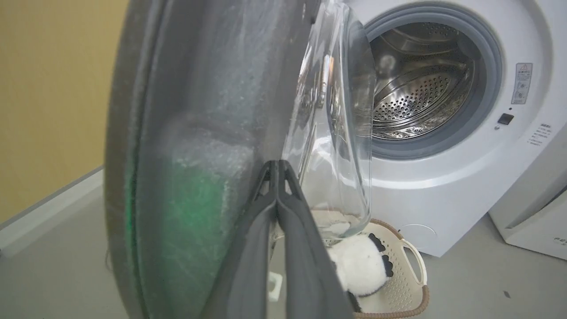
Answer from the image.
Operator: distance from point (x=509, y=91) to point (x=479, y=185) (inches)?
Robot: 8.7
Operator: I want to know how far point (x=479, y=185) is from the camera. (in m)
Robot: 0.497
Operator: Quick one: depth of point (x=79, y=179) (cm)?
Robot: 70.5
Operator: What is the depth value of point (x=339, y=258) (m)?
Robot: 0.533
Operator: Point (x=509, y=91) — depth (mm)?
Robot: 400
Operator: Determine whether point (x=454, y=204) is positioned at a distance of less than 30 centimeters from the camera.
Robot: Nope
